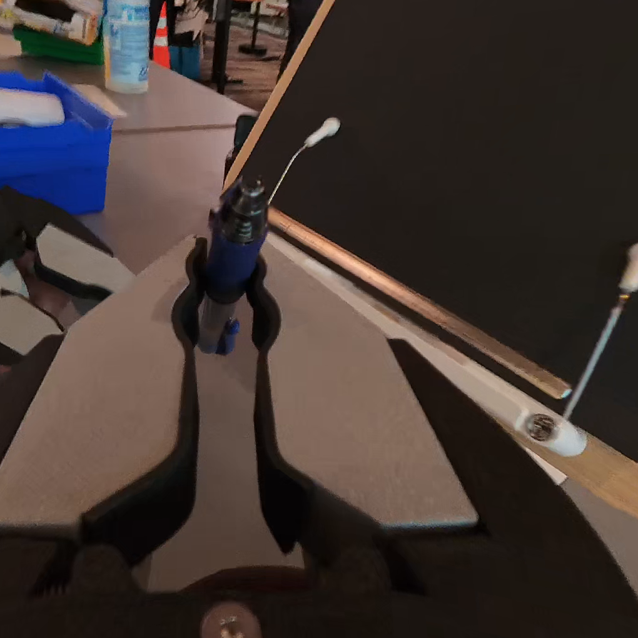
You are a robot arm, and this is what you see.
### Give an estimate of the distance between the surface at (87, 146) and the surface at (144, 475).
~47.3 centimeters

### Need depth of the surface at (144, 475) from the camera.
Somewhere near 6.7 centimeters.

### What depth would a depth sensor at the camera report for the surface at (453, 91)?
Somewhere near 30.4 centimeters.

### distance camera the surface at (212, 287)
Its depth is about 11.6 centimeters.

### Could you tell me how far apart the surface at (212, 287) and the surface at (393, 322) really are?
About 19.0 centimeters.

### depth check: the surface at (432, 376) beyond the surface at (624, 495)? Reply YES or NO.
NO

